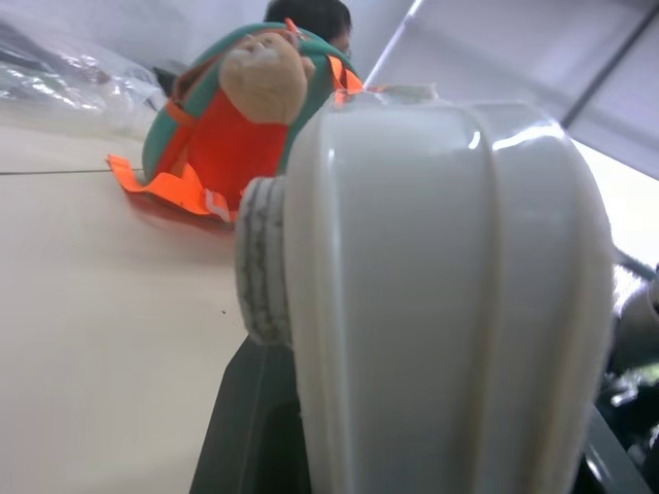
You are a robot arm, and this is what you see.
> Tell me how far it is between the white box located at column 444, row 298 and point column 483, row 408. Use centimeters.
1.7
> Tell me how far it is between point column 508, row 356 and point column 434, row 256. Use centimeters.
1.7
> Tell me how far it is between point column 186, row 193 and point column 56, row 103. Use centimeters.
20.5
